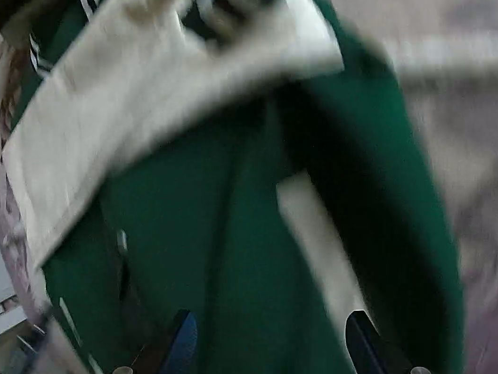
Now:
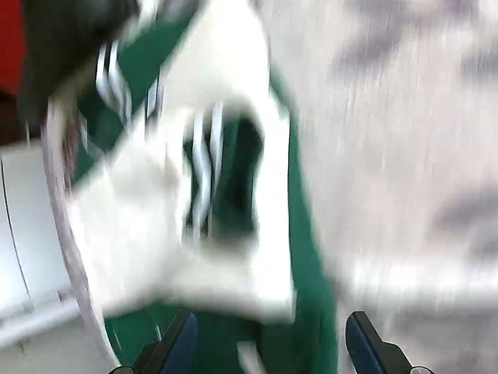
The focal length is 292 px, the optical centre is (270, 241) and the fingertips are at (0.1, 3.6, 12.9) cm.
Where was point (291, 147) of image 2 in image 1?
out of view
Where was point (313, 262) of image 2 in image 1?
[346, 32]
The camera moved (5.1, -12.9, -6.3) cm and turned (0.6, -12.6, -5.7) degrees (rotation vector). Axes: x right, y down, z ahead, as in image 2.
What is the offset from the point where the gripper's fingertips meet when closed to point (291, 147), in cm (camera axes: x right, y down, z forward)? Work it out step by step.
Same point in image 1: out of view, so can't triangulate
Estimated depth ≈ 18.2 cm
Right of the camera ≈ 1.4 cm
Down from the camera ≈ -6.1 cm
Offset = (right, down, depth) − fingertips = (1.4, -6.1, 18.2) − (0.1, 3.6, 12.9) = (1.3, -9.7, 5.3) cm
Would closing now pinch that exact spot? no
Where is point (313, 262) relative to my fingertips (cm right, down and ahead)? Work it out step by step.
Same point in image 1: (346, 32)
Lens distortion: too large to triangulate
Estimated depth ≈ 18.6 cm
Right of the camera = (x − centre x) × depth / focal length = (313 − 270) × 18.6 / 292 = 2.7 cm
Down from the camera = (y − centre y) × depth / focal length = (262 − 241) × 18.6 / 292 = 1.3 cm
Offset = (right, down, depth) − fingertips = (2.7, 1.3, 18.6) − (0.1, 3.6, 12.9) = (2.6, -2.3, 5.7) cm
Would closing now pinch that exact spot? no
